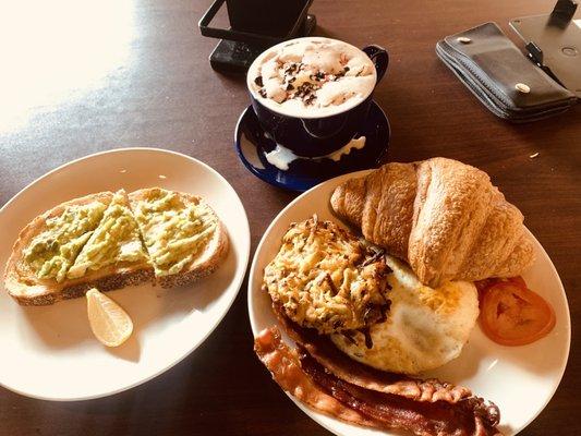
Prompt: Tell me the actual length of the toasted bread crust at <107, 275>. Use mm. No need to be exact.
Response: 174 mm

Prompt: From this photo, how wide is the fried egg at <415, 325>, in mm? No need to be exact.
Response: 98 mm

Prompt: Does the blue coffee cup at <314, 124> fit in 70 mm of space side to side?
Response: no

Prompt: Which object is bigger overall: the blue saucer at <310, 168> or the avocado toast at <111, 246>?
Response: the avocado toast

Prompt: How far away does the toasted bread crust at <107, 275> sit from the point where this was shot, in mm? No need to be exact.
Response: 532 mm

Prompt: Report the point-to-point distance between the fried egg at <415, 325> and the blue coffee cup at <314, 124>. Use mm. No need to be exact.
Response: 178 mm

